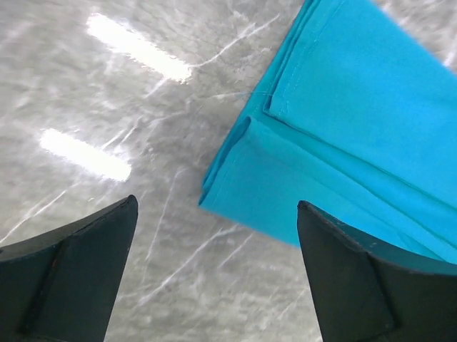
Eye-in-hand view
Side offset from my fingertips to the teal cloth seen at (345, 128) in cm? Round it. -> right 12 cm
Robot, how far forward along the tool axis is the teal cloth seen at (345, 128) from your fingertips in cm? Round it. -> around 12 cm
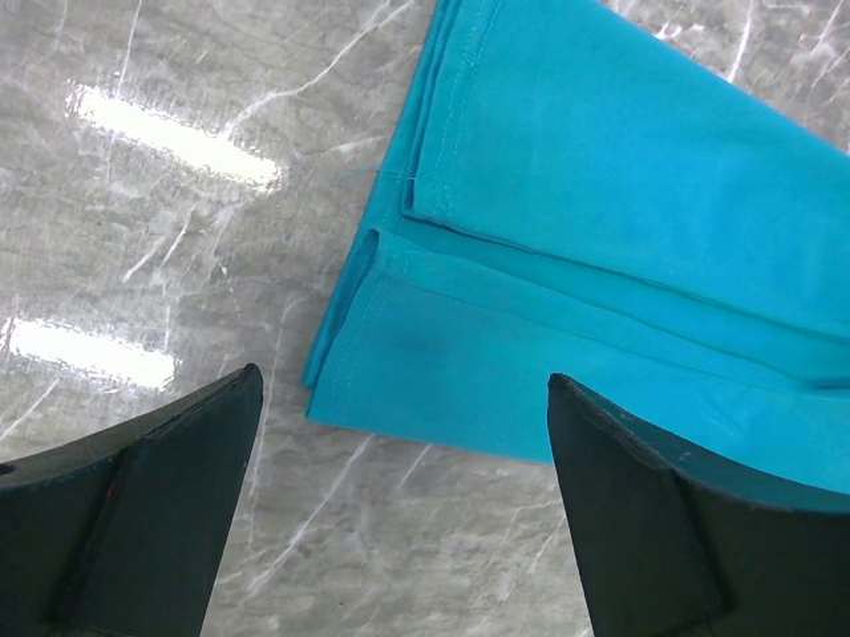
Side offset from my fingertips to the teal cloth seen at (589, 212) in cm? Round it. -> right 9 cm
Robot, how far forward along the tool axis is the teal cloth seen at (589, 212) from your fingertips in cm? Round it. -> around 13 cm
